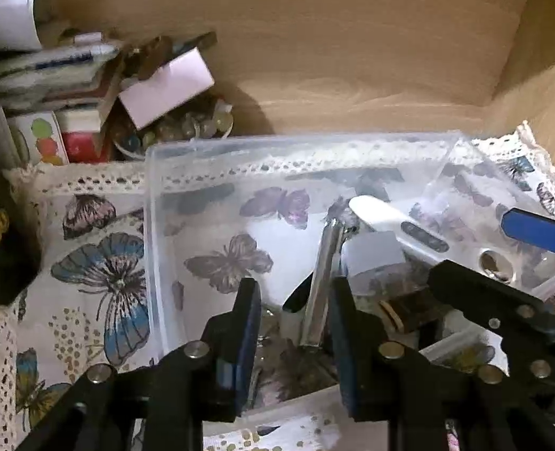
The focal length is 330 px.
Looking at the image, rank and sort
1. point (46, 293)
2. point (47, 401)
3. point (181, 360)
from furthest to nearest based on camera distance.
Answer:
point (46, 293), point (47, 401), point (181, 360)

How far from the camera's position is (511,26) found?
313 millimetres

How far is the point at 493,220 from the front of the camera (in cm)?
22.7

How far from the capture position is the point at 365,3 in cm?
27.5

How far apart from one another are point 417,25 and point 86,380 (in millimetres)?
415

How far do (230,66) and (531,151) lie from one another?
0.409 metres

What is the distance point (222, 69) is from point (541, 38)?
42.9 cm

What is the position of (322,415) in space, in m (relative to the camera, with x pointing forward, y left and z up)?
(0.155, -0.023, -0.103)

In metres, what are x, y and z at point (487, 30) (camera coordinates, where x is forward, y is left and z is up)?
(0.316, -0.281, 0.260)

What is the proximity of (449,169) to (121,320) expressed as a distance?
0.288 m

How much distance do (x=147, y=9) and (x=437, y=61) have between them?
13.52 inches

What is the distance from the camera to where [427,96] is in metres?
0.382

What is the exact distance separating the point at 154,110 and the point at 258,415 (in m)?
0.219

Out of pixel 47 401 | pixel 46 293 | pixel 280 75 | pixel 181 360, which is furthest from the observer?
pixel 280 75

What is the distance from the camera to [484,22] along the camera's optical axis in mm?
306

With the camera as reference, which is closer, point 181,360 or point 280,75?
point 181,360

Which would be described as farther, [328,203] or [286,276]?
[328,203]

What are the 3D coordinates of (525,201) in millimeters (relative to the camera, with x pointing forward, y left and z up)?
(194, -185, 15)

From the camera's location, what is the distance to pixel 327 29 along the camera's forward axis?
28.9 cm

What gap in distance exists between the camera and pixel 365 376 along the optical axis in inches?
2.84

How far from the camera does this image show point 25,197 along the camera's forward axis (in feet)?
0.625

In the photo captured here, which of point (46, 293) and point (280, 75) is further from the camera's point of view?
point (280, 75)

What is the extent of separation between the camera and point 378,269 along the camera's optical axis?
191 millimetres
